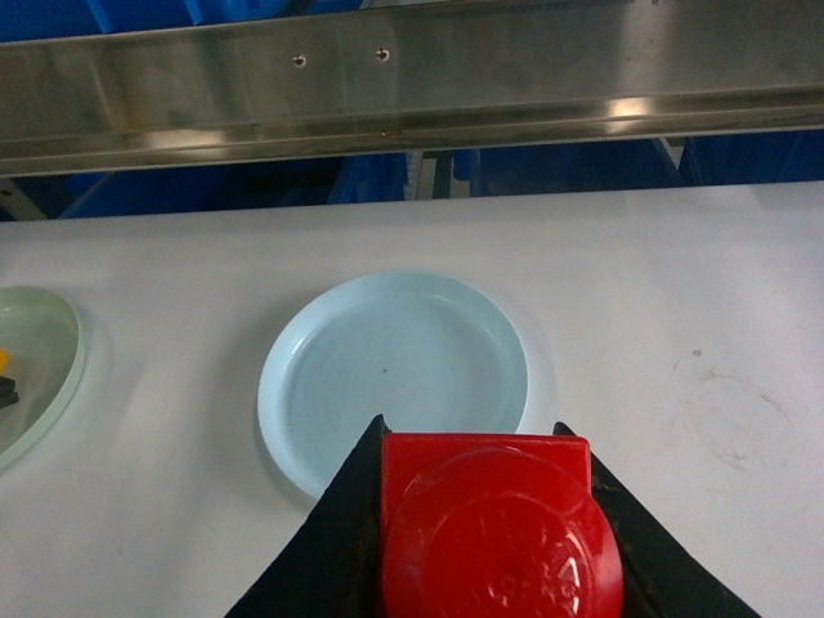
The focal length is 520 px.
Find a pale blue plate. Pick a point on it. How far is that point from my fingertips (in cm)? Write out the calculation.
Where the fingertips would meet: at (465, 436), depth: about 10.1 cm
Pale blue plate: at (393, 374), depth: about 36.2 cm
Ahead = object depth - fingertip depth = 36.2 - 10.1 = 26.1 cm
Right of the fingertips: about -2.8 cm
Down from the fingertips: about 1.5 cm
Distance = sqrt(ahead^2 + right^2 + down^2) = sqrt(26.1^2 + (-2.8)^2 + 1.5^2) = 26.3 cm
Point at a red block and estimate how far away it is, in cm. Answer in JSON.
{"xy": [496, 533], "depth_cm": 6.1}
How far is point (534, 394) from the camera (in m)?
0.345
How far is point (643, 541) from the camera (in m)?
0.069
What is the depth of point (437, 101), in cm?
35.5
